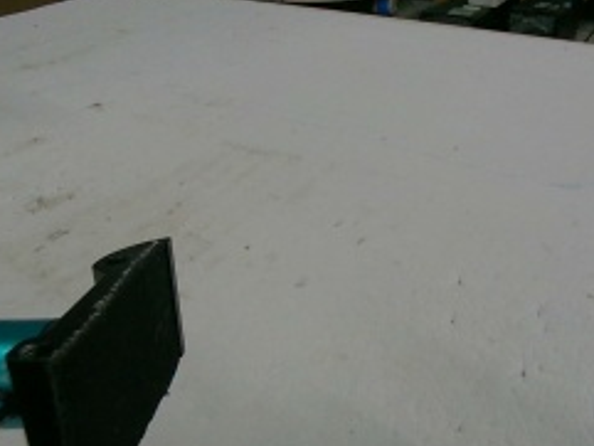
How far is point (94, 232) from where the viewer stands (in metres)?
0.231

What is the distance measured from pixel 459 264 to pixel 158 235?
0.394 feet

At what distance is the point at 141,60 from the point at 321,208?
25.8 cm

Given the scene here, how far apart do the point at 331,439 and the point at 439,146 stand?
0.171 m

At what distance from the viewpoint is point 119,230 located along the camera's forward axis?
23.0 centimetres

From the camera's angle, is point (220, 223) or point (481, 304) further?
point (220, 223)

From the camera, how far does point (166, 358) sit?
3.55 inches

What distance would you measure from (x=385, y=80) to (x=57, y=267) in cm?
22.8

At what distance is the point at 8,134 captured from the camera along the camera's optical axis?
1.068 feet

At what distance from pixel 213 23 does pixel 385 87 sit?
8.94 inches

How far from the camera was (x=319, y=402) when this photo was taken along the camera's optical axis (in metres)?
0.149

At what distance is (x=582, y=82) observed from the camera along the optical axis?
316mm

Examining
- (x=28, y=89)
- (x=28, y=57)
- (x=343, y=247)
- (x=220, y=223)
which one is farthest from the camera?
(x=28, y=57)

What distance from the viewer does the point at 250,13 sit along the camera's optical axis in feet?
1.681

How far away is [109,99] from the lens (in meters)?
0.357

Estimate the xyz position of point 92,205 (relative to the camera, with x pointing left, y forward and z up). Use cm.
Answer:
(9.1, 24.8, 0.8)

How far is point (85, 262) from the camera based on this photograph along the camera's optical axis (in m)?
0.214

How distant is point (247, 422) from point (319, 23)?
39.6cm

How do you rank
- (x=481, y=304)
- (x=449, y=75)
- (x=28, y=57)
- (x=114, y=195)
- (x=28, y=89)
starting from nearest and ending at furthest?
1. (x=481, y=304)
2. (x=114, y=195)
3. (x=449, y=75)
4. (x=28, y=89)
5. (x=28, y=57)

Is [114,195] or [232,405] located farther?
[114,195]

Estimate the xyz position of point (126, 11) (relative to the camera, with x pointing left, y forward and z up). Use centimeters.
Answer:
(17.0, 55.9, 21.3)

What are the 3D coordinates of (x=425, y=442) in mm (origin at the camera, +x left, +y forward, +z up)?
(-33, 136, -57)
